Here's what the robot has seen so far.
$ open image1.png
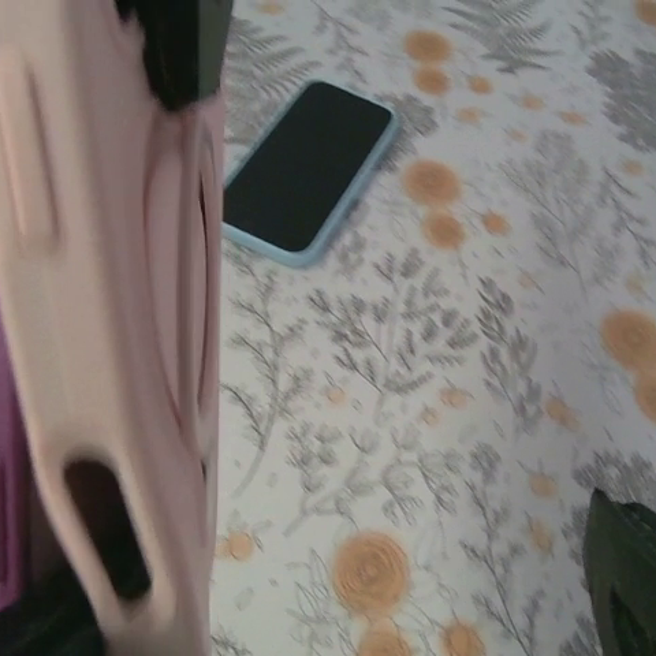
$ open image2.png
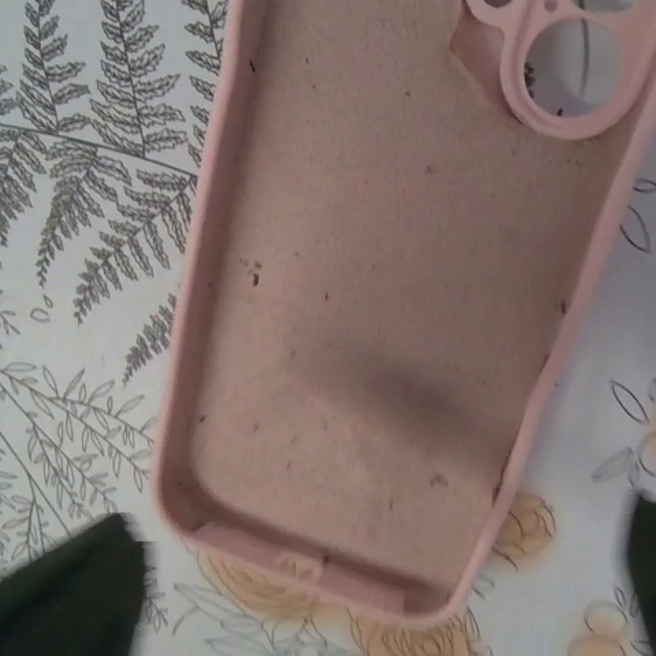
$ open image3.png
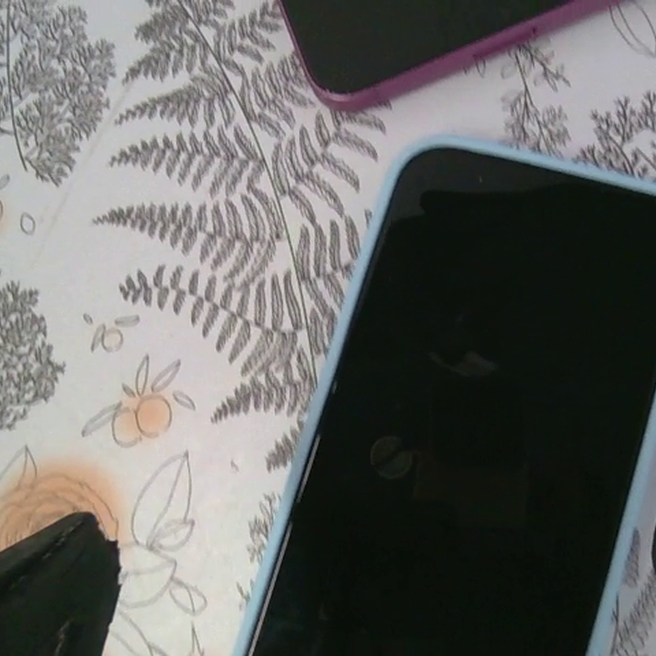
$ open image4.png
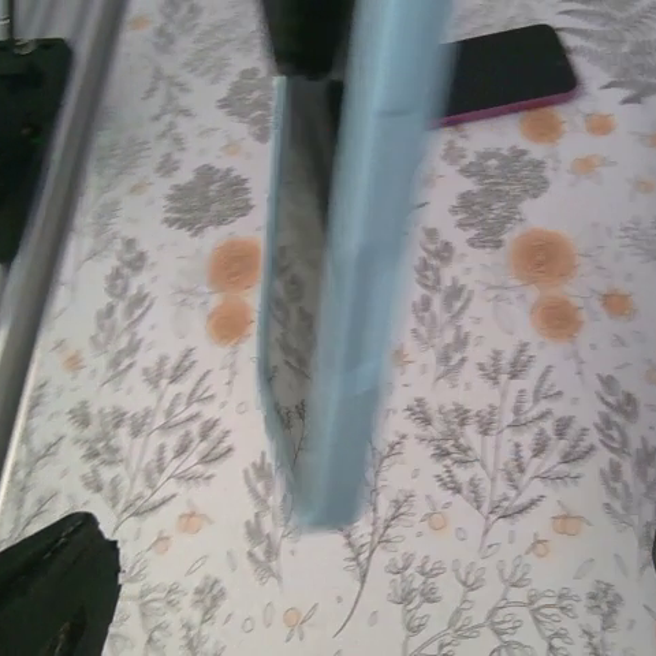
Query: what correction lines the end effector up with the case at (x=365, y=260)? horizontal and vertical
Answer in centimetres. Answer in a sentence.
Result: The horizontal and vertical correction to target the case at (x=365, y=260) is 0.5 centimeters left and 4.3 centimeters up.
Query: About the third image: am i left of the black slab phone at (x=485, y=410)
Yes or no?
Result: Yes.
